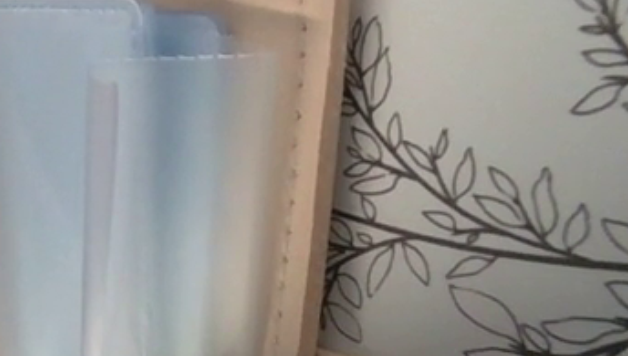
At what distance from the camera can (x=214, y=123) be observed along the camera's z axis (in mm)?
86

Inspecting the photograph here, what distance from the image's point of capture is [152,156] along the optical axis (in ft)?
0.28

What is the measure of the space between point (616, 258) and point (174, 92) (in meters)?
0.04

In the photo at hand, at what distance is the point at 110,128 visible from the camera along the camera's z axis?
8.9cm

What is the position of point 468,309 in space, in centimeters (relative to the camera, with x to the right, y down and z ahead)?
(1.4, 1.2, 7.6)

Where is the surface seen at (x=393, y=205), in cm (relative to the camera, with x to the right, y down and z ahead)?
(0.7, 0.3, 8.0)

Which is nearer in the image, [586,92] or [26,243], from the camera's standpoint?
[586,92]

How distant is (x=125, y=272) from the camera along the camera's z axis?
91 mm

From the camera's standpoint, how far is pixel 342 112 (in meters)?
0.08

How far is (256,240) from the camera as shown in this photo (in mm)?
87

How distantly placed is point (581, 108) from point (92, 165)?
53 millimetres

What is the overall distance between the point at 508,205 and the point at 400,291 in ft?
0.04

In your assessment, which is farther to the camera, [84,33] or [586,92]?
[84,33]

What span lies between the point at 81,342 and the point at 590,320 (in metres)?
0.06

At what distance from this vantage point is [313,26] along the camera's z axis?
0.08 meters

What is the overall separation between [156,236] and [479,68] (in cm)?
3.9

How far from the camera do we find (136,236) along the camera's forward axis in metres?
0.09

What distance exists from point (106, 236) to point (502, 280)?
0.149 ft

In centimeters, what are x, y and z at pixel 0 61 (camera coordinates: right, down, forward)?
(-4.1, -1.6, 9.9)

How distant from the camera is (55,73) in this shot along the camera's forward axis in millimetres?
95
